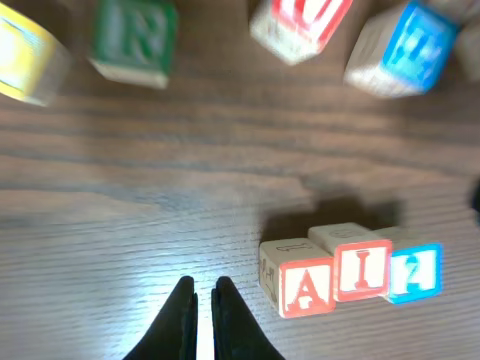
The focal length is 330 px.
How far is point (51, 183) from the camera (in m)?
0.161
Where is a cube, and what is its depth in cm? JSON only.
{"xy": [396, 64], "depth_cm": 15.0}
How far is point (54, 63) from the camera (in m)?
0.139
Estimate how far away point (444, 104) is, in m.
0.193
